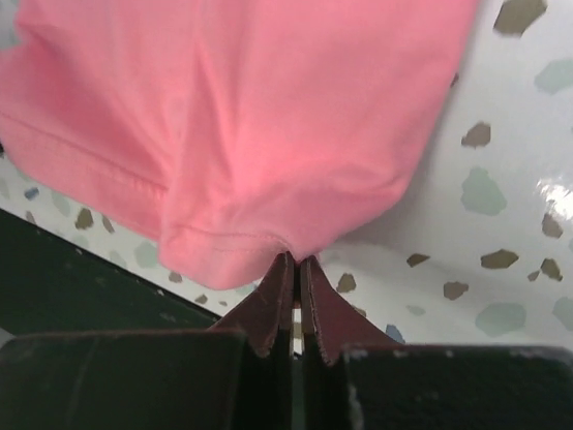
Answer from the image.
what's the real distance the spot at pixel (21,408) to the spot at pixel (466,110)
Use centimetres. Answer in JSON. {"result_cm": 15.4}
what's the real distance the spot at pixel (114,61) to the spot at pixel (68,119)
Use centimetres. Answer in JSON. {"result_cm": 3.6}
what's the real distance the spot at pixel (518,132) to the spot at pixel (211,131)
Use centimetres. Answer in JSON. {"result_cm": 12.6}
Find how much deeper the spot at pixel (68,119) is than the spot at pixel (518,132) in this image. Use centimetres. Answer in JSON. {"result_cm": 5.7}
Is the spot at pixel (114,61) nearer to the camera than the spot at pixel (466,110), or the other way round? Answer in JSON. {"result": "spot at pixel (466,110)"}
